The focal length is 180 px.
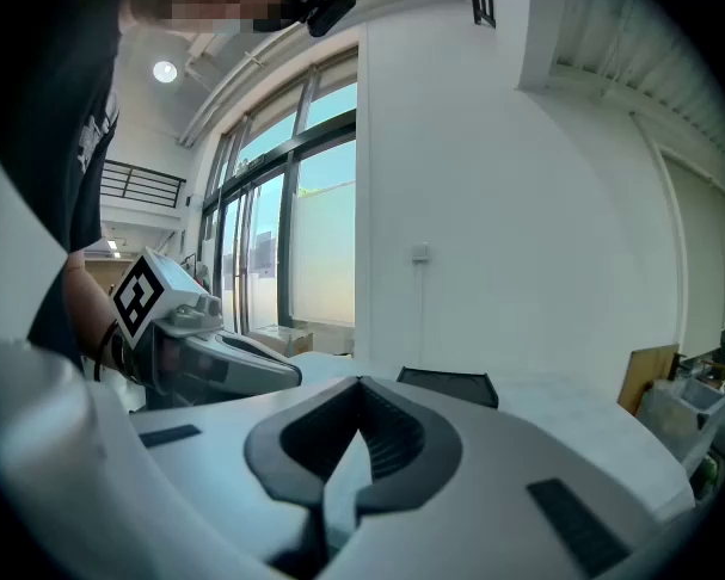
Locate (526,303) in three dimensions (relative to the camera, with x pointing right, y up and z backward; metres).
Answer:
(0.760, -0.063, -0.667)

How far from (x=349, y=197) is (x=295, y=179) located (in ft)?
2.44

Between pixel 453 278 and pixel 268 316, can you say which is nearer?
pixel 453 278

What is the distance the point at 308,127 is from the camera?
1.59m

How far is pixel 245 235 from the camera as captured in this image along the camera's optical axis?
6.409 feet

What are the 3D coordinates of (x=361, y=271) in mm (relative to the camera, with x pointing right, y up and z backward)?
(-7, 103, -997)

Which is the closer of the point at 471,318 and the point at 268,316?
the point at 471,318

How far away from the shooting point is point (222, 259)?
7.310 feet

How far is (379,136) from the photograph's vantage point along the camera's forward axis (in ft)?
3.12

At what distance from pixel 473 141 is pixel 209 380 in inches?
51.27

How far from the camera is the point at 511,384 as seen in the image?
447 mm

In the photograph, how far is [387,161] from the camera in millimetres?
932

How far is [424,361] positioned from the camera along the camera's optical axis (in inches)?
34.27

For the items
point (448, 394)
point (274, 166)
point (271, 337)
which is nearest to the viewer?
point (448, 394)

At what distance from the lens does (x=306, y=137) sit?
58.91 inches

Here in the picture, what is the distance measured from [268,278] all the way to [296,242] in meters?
0.52

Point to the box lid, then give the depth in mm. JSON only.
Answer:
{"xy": [448, 384], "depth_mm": 401}

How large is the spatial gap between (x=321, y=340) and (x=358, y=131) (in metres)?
1.69
